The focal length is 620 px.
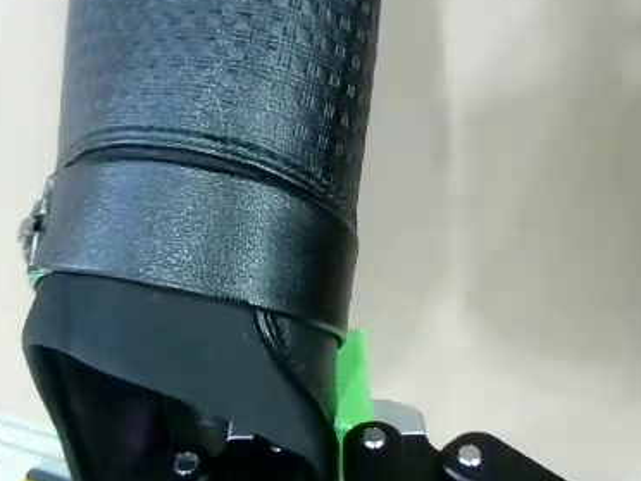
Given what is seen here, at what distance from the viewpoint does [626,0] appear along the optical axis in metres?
0.184

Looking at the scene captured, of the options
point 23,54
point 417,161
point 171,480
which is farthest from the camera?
point 23,54

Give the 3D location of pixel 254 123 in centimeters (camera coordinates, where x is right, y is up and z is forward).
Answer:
(-1.1, 2.0, 10.6)

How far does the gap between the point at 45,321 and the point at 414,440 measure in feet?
0.223

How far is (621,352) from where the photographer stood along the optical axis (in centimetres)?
23.4

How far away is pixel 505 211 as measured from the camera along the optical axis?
0.224 metres

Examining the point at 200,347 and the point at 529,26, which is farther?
the point at 529,26

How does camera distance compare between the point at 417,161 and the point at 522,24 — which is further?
the point at 417,161

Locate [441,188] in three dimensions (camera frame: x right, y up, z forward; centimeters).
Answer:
(4.4, 1.9, 22.6)

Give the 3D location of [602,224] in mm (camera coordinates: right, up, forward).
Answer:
(104, 4, 217)

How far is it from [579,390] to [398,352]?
8.0cm

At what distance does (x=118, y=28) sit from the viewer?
0.364ft

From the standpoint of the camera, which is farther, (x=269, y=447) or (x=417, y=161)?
(x=417, y=161)

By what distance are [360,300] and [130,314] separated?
16.1cm

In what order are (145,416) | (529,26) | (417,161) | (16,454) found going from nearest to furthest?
(145,416)
(529,26)
(417,161)
(16,454)

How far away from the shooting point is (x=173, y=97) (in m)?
0.105

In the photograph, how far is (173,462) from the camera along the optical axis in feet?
0.323

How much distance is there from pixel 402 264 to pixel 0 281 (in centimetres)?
20.8

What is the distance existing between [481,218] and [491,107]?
4.1 cm

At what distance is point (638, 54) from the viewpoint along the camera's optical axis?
190 mm

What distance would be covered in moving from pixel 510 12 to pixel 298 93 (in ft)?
0.397

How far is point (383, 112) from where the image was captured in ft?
0.722

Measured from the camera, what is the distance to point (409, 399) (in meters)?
0.266
